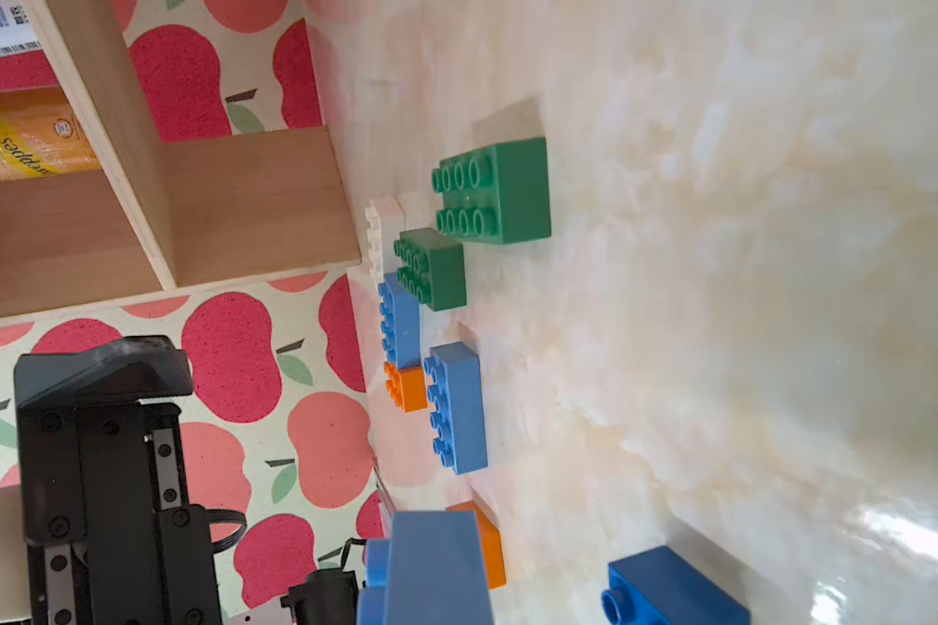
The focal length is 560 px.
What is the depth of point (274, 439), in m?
0.90
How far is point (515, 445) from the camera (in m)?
0.26
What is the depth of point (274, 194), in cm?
66.5
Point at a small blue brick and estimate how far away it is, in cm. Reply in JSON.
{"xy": [394, 319], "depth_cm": 41.3}
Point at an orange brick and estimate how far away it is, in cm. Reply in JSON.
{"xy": [405, 381], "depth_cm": 43.2}
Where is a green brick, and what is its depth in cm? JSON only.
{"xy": [488, 185], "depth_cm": 19.2}
